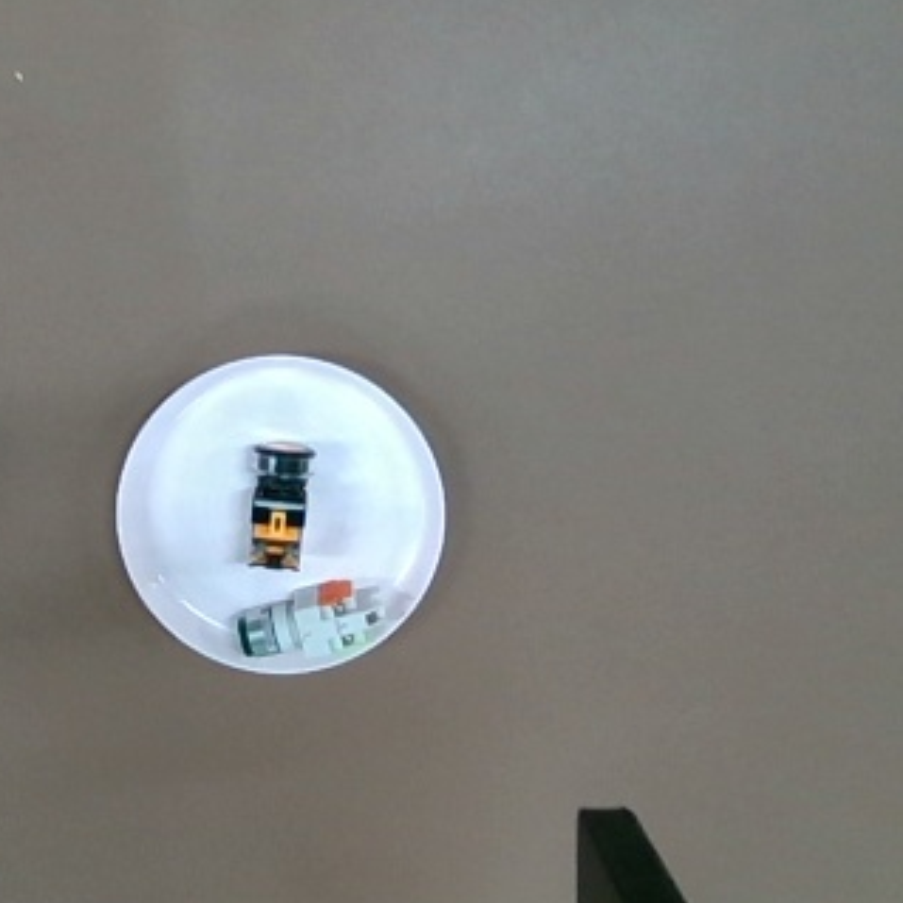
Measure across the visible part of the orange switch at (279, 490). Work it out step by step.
True size ≈ 6.8 cm
Edge pixels: (271, 568), (285, 444)
Apparent size = √((285 − 271)² + (568 − 444)²) = 125 px
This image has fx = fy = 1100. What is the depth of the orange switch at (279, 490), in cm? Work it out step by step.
Distance from the camera = focal length × true size / apparent size = 1100 × 6.8 / 125 = 59.8 cm
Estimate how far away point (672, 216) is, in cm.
59.8
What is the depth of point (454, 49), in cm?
58.4
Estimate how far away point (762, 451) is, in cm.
62.0
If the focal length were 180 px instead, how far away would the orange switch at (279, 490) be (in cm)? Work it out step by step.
Distance from the camera = focal length × true size / apparent size = 180 × 6.8 / 125 = 9.8 cm
